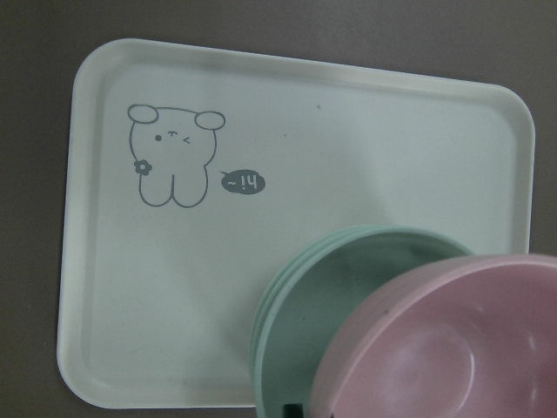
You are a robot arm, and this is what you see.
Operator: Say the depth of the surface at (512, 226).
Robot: 0.295 metres.
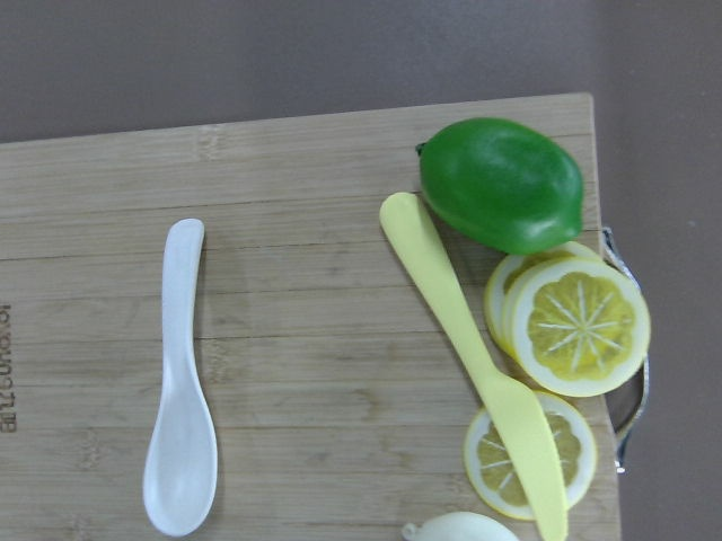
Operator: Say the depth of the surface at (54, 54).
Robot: 0.296 metres.
